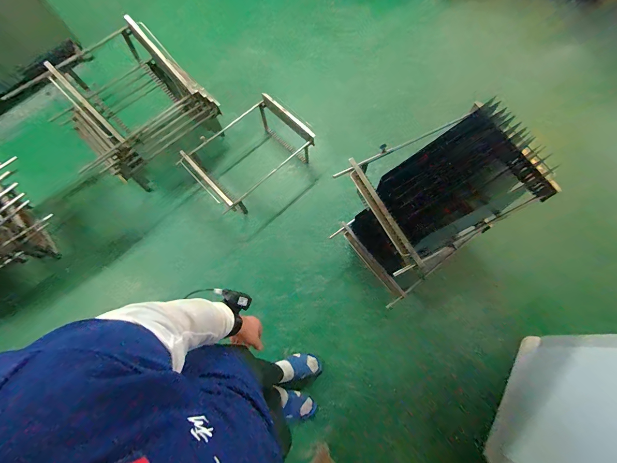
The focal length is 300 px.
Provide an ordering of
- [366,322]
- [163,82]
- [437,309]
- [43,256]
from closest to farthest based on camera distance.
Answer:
[437,309] < [366,322] < [43,256] < [163,82]

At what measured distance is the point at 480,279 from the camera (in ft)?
3.93

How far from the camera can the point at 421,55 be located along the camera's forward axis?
2016mm

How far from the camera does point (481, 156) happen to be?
1.03 m

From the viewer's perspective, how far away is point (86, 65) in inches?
62.78

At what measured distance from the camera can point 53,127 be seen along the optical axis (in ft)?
5.05

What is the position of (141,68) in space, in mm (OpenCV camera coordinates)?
(-927, -907, 1656)

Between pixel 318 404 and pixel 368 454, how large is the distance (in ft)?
1.06

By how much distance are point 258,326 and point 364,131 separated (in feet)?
6.00

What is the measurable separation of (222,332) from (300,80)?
221.2cm

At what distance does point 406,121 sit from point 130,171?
5.588ft

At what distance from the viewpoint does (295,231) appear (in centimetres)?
165.2

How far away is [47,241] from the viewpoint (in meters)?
1.53

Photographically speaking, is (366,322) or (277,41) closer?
(366,322)

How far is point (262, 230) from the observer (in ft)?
5.48

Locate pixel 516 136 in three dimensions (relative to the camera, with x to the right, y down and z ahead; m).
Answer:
(0.710, -0.323, 0.990)

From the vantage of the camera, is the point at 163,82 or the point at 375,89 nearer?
the point at 163,82

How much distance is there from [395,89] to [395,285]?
1.44 m

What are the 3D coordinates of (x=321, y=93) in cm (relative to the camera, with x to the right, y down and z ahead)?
(10.6, -107.2, 229.8)

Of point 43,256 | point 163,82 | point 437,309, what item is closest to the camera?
point 437,309

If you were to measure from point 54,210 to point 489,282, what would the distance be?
6.884 feet

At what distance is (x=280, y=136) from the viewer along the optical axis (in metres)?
1.80

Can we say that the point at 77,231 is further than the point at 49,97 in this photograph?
No
